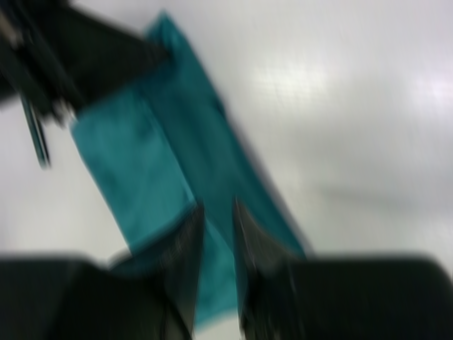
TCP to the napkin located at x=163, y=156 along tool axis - 88 millimeters
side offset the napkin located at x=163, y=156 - Left: 51 millimeters
